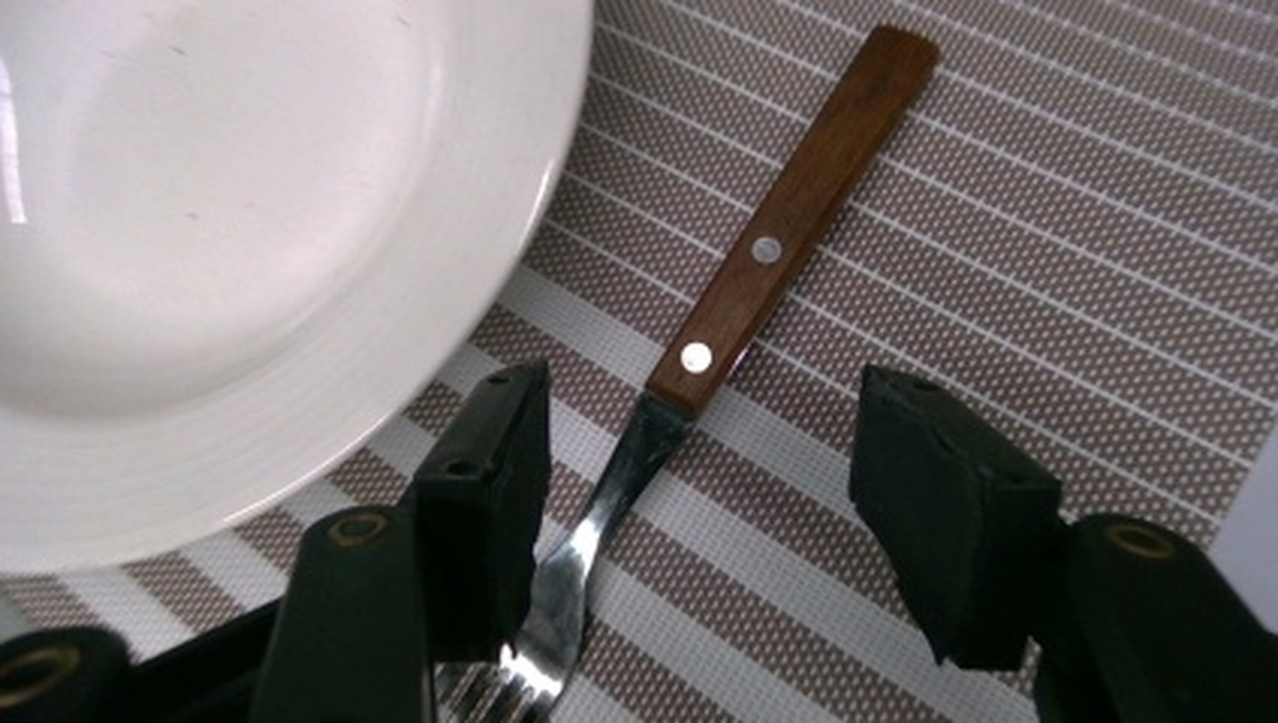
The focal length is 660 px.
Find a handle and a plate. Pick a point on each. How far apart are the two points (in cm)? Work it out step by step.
Handle: pixel (884, 79), depth ≈ 14.4 cm
Plate: pixel (281, 161), depth ≈ 16.6 cm
Offset across the image ≈ 14.6 cm
Depth offset = 16.6 - 14.4 = 2.2 cm
Distance = √(offset across the image² + depth offset²) = √(14.6² + 2.2²) = 14.8 cm
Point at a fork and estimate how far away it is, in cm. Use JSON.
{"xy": [507, 691], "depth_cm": 14.1}
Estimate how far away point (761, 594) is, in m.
0.14
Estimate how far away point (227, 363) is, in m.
0.15
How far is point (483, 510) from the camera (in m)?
0.07
